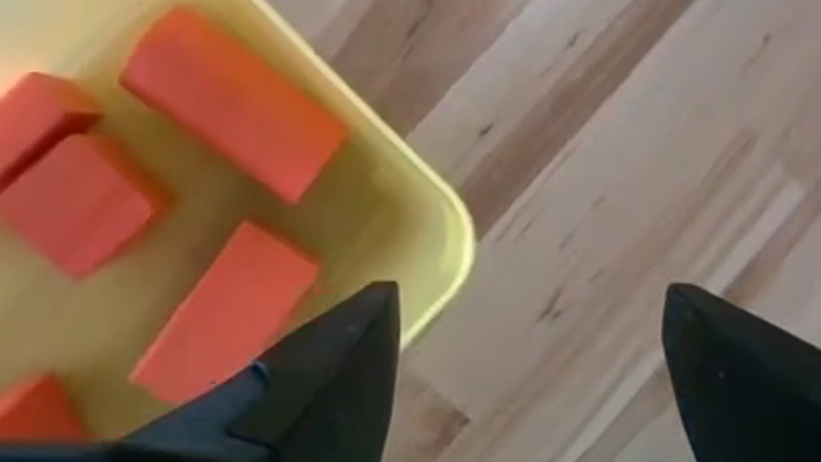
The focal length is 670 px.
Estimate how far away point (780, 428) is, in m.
0.075
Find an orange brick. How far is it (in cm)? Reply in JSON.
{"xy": [83, 202], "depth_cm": 17.6}
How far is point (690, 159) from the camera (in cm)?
25.3
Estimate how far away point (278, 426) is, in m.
0.061
